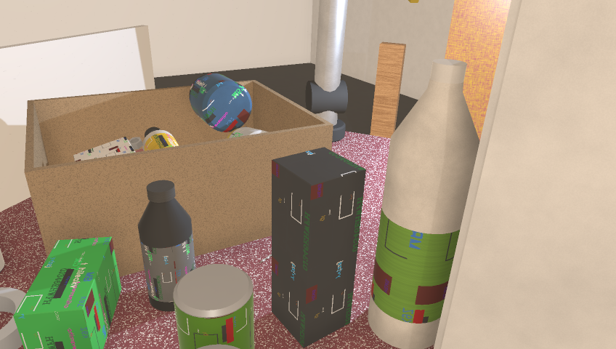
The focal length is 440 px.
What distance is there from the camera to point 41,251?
24.69 inches

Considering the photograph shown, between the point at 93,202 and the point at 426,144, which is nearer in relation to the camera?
the point at 426,144

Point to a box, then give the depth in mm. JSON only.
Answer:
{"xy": [71, 297], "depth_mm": 430}

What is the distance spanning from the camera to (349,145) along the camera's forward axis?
41.03 inches

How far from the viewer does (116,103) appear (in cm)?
77.0

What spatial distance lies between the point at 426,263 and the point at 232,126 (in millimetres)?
447

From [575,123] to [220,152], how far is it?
1.397 feet

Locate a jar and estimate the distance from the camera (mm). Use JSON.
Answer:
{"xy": [220, 102], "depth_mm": 736}

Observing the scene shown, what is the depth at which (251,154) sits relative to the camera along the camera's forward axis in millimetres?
609

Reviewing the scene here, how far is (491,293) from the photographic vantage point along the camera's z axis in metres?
0.327

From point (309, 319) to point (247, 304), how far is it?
9.8cm

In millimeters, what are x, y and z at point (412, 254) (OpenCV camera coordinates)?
(105, 81, 437)

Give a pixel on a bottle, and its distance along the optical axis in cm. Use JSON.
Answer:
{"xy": [165, 243], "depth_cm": 48.7}

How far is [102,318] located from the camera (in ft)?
1.556

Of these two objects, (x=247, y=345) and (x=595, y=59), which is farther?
(x=247, y=345)

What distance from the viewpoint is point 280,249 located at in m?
0.476

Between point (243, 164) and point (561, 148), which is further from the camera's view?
point (243, 164)

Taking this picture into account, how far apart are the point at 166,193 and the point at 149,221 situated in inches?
1.49

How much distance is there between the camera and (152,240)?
48.5 centimetres

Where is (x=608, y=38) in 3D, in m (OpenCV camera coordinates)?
(0.164, -0.074, 0.238)
